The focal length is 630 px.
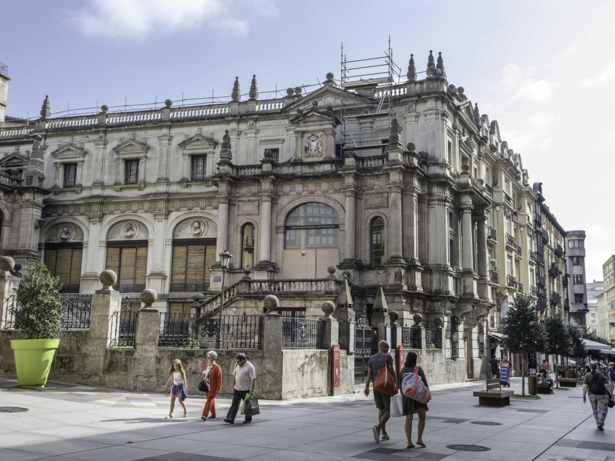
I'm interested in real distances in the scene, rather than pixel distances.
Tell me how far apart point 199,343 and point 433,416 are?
25.3ft

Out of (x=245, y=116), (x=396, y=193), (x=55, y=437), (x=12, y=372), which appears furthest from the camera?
(x=245, y=116)

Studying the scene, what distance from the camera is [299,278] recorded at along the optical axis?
30.6 meters

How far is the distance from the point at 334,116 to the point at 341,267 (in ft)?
29.9

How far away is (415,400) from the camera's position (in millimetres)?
10785

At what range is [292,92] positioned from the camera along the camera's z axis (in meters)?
39.0

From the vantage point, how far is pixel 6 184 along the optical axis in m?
38.8

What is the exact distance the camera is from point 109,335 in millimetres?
18008

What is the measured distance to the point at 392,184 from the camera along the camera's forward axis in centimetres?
3235

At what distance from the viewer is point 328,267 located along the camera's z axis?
97.4ft

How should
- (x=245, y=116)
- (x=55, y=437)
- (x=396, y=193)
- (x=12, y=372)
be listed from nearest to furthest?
(x=55, y=437) → (x=12, y=372) → (x=396, y=193) → (x=245, y=116)

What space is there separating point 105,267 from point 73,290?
255 cm

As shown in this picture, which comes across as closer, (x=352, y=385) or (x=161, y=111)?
(x=352, y=385)

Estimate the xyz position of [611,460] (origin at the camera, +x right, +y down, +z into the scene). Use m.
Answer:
(4.78, 3.62, 9.75)

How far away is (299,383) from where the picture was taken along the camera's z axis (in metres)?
18.4

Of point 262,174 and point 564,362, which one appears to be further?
point 564,362

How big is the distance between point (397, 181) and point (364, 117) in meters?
6.09

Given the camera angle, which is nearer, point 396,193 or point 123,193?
point 396,193

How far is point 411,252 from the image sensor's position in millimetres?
32429

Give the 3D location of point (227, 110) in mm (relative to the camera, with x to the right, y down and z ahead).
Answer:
(-5089, -7610, 39798)

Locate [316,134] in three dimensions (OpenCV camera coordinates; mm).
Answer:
(501, -5434, 35278)

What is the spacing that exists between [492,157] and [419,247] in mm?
17849

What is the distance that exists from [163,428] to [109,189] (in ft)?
102
